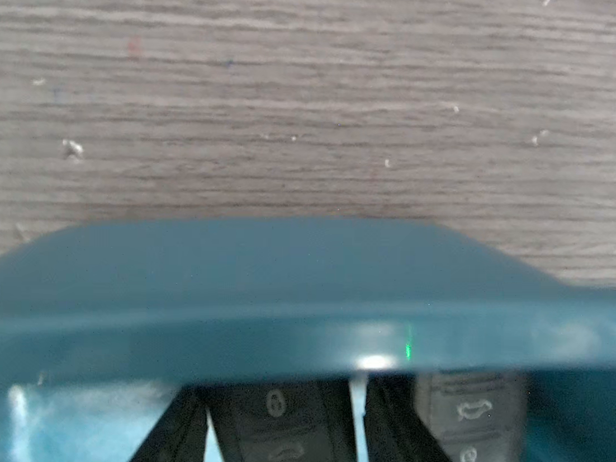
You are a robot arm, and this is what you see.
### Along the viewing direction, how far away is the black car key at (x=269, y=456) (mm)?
roughly 81 mm

